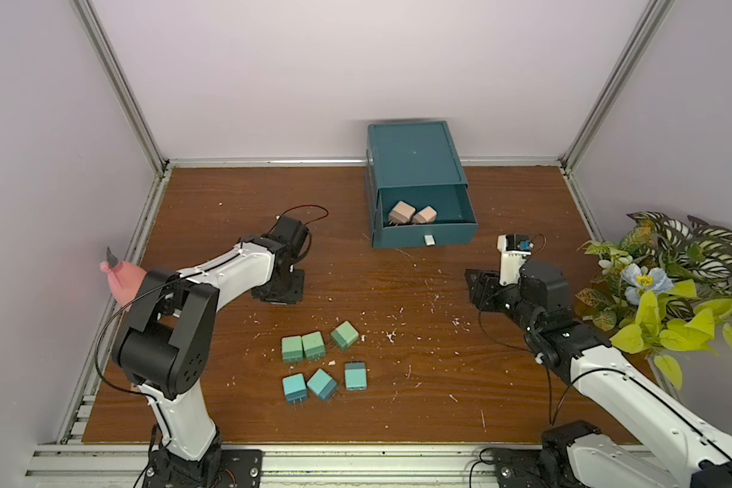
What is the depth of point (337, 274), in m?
1.01
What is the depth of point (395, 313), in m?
0.95
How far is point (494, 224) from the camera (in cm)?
111.7
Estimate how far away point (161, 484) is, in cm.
74.2
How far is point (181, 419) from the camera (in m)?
0.57
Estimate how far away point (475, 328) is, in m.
0.93
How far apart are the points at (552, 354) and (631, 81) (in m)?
0.75
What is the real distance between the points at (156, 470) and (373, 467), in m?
0.38
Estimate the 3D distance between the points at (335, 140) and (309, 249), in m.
0.36
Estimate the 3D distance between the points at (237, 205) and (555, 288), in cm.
79.4
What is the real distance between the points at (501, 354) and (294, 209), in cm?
51.9
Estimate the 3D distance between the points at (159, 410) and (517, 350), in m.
0.51
